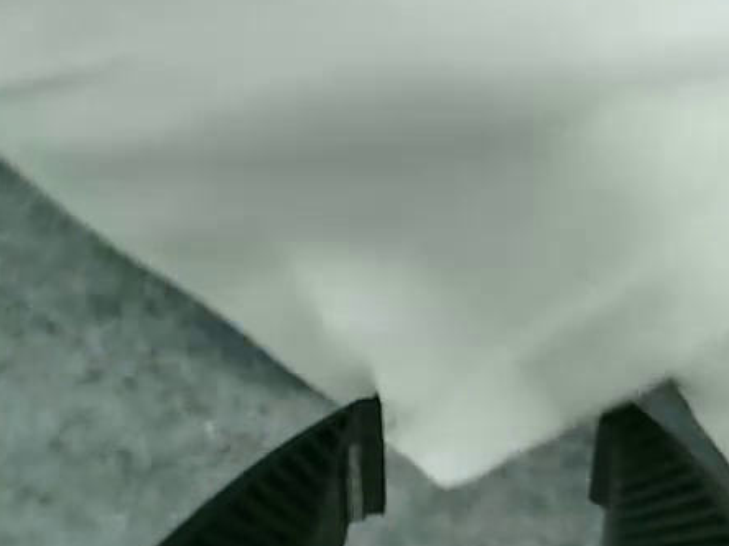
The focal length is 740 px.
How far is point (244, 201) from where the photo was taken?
0.470ft

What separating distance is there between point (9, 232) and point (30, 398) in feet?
0.098

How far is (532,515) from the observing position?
0.464ft

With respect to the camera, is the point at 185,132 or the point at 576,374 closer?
the point at 185,132

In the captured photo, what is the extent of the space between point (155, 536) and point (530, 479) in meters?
0.072

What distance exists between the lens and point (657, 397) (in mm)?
163

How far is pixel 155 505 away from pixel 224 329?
3.6 centimetres

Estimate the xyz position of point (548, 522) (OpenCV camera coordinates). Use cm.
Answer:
(3.6, 4.9, 14.2)

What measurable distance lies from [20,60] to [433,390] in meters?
0.100

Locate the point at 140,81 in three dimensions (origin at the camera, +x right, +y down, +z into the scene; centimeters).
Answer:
(-3.8, -3.3, 13.3)

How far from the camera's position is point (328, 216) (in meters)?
0.145

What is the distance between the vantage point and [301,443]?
15.0 cm

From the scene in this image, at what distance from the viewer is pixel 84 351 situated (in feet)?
0.412

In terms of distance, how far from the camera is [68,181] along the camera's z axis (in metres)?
0.137

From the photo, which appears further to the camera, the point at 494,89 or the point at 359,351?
the point at 359,351

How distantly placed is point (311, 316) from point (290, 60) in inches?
2.01

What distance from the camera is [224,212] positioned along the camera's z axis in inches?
5.69

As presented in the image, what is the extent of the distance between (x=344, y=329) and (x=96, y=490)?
0.055 metres

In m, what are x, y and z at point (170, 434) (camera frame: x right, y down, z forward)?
(-0.034, 0.028, 0.133)

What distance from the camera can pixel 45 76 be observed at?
13.3cm
